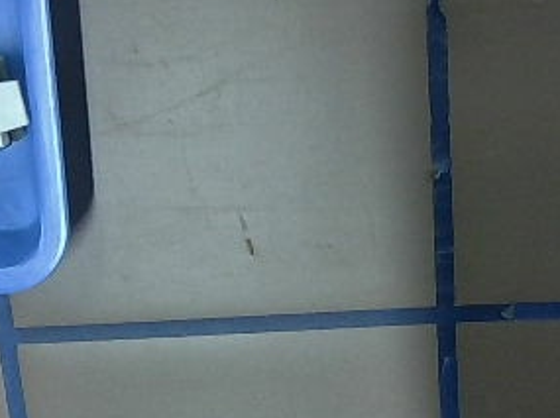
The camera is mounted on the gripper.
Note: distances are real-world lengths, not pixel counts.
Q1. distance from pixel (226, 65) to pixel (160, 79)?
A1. That's roughly 3.5 cm.

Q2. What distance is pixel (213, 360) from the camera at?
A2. 50.8 cm from the camera.

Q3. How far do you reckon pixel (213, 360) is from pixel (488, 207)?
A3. Best guess: 17.1 cm.

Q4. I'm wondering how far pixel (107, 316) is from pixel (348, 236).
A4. Roughly 13.9 cm.

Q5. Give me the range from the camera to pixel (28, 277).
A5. About 46.6 cm from the camera.

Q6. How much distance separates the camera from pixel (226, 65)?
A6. It's roughly 45.8 cm from the lens.

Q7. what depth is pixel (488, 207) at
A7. I'd say 47.2 cm.

